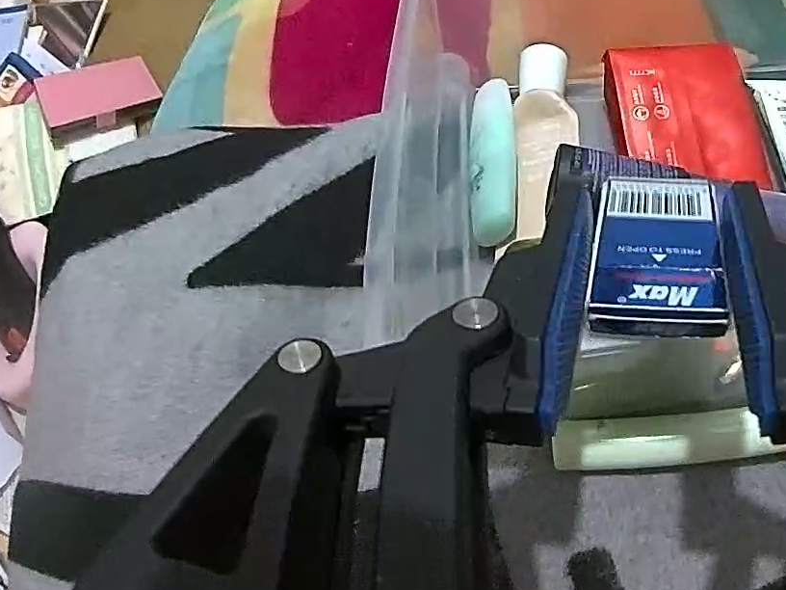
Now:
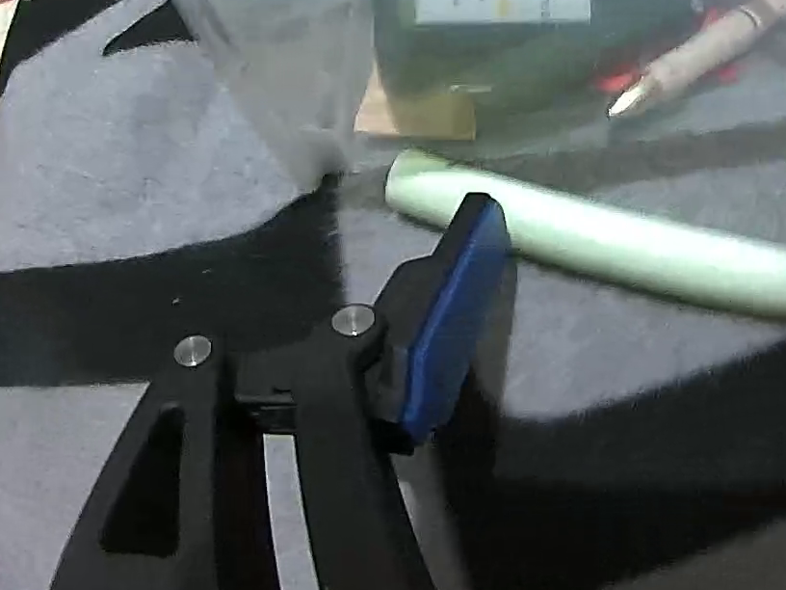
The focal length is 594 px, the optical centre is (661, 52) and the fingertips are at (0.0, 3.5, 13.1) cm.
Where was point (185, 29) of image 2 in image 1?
[280, 270]
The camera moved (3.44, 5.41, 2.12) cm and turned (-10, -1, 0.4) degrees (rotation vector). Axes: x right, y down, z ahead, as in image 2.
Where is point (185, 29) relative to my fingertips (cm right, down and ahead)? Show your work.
In image 1: (280, 270)
Lens distortion: too large to triangulate
Estimated depth ~ 15.3 cm
Right of the camera ~ -16.2 cm
Down from the camera ~ -0.8 cm
Offset = (right, down, depth) - fingertips = (-16.2, -0.8, 15.3) - (0.0, 3.5, 13.1) = (-16.2, -4.3, 2.2) cm
Is that point where the fingertips would close? no
